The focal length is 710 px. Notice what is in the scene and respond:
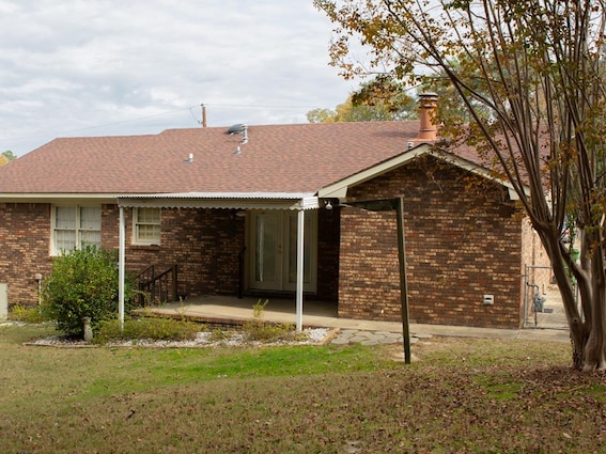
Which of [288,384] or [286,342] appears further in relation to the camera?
[286,342]

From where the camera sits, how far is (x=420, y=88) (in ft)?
31.0

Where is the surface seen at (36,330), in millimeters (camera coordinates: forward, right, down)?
(16427, -6181, 2408)

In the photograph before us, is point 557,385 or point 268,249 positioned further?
point 268,249

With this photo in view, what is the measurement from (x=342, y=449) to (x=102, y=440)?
2.44 m

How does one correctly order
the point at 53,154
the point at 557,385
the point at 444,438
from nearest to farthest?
the point at 444,438, the point at 557,385, the point at 53,154

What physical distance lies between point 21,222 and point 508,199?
13370 mm

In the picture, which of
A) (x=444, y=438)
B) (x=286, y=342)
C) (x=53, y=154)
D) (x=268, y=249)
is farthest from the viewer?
(x=53, y=154)

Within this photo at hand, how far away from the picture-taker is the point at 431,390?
8.02m

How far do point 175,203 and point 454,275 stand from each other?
19.2 feet

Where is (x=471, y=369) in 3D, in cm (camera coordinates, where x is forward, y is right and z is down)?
(960, 227, 191)

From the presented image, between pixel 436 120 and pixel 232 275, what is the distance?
9908 millimetres

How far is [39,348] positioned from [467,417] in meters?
9.90

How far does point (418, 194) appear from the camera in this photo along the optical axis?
14.1 metres

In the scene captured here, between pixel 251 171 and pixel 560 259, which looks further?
pixel 251 171

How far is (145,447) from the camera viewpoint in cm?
670

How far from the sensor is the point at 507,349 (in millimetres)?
11629

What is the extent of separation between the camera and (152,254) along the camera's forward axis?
60.0ft

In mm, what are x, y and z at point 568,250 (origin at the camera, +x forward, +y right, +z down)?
(8729, 3229, 286)

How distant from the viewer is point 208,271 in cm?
1784

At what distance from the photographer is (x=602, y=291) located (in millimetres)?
7953

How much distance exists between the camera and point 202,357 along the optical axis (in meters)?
12.1

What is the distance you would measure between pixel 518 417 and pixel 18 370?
857 centimetres
